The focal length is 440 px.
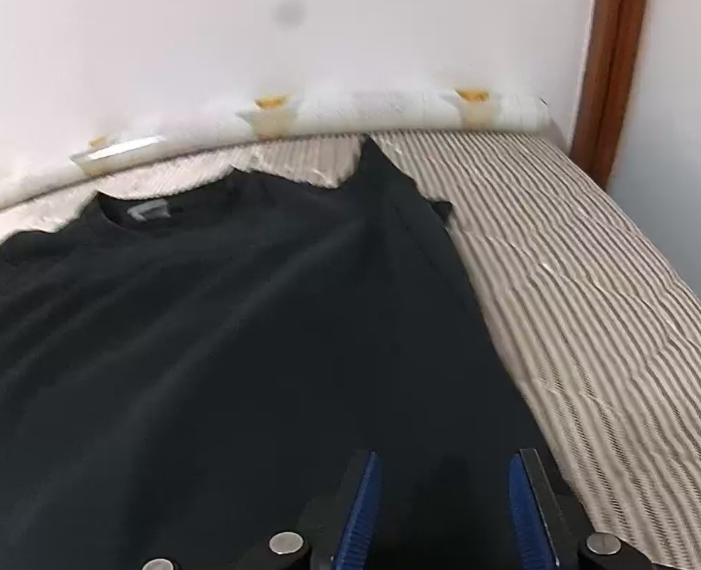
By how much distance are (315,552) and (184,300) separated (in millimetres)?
223

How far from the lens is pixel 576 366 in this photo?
0.744 feet

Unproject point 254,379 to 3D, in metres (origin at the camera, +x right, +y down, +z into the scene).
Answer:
(-0.048, 0.044, 0.206)

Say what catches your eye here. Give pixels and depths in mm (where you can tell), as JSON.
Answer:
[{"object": "collar", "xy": [152, 215], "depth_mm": 369}, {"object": "shirt", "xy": [188, 364]}]

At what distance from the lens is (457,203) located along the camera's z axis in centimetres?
37.1

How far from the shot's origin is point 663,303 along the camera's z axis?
0.263 meters

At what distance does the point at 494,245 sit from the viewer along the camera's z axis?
0.319 meters

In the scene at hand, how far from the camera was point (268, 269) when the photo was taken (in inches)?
10.83

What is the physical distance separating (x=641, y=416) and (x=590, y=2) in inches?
20.40

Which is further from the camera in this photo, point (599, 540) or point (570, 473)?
point (570, 473)

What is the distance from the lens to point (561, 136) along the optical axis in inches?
21.50

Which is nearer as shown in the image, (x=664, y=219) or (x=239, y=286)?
(x=239, y=286)

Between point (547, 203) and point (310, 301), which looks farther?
point (547, 203)

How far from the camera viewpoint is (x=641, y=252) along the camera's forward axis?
1.017ft

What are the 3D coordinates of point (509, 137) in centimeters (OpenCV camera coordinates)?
(18.6, -18.6, 49.3)

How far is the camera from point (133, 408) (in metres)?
0.199

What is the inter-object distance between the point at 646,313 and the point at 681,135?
0.266m

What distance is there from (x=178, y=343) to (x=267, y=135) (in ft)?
1.090
